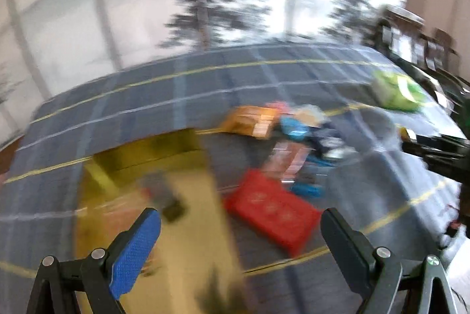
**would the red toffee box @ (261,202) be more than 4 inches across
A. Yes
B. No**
B.

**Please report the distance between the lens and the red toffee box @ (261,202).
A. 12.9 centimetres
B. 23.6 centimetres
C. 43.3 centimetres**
B.

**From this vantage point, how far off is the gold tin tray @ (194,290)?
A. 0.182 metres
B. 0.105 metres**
A.

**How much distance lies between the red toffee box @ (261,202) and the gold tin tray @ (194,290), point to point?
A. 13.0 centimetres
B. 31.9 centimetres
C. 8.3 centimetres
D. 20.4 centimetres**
A.

